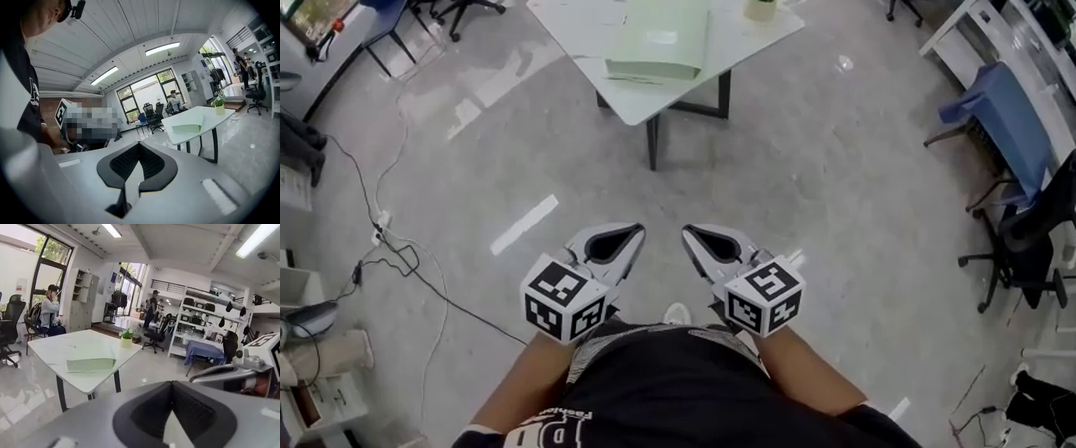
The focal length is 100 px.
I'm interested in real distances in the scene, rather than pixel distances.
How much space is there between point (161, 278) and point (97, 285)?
3237 mm

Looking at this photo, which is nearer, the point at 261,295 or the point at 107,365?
the point at 107,365

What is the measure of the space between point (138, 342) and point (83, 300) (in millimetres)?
2156

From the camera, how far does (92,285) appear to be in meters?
3.13

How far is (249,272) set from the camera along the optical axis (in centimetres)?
142.5

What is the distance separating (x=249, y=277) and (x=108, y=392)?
4.30 m

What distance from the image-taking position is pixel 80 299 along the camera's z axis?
2.94m

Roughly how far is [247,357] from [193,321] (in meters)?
2.56

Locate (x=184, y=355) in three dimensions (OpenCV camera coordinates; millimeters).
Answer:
(1132, 511, 2453)

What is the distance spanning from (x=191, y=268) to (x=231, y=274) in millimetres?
1248

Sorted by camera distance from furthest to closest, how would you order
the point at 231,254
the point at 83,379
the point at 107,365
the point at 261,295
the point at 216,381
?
the point at 261,295, the point at 231,254, the point at 107,365, the point at 83,379, the point at 216,381

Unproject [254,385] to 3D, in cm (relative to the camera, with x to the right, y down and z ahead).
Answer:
(17.5, 8.6, 8.8)

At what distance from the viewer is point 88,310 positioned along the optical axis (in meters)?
3.39

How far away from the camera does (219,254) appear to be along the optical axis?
134.0 centimetres

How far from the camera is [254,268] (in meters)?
1.15

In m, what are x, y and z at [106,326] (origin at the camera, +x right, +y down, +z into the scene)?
(-1.211, -0.332, 3.743)

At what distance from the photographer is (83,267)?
294.9 centimetres

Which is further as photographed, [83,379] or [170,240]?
[170,240]

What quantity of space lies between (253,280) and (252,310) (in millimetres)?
1131

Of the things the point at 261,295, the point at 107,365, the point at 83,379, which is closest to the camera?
the point at 83,379

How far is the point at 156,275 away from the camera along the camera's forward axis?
4847 mm

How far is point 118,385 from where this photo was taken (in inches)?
40.42

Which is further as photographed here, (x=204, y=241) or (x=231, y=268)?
(x=231, y=268)
